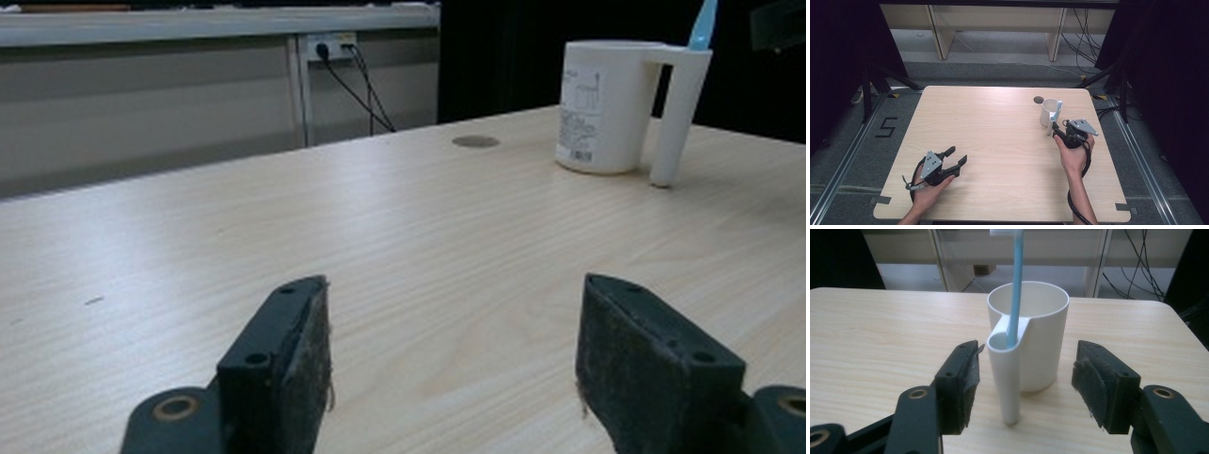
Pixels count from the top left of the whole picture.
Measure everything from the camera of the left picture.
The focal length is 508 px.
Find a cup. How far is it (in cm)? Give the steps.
Pixel: (607, 105)
Endpoints: (618, 173), (640, 42)
Size in the image = sqrt((640 - 618)**2 + (173 - 42)**2) = 133 px
Real size ~ 9.8 cm
Depth = focal length * real size / size in the image = 508 * 9.8 / 133 = 37.4 cm
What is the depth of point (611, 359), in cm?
8.6
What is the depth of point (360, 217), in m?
0.339
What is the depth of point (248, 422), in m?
0.072
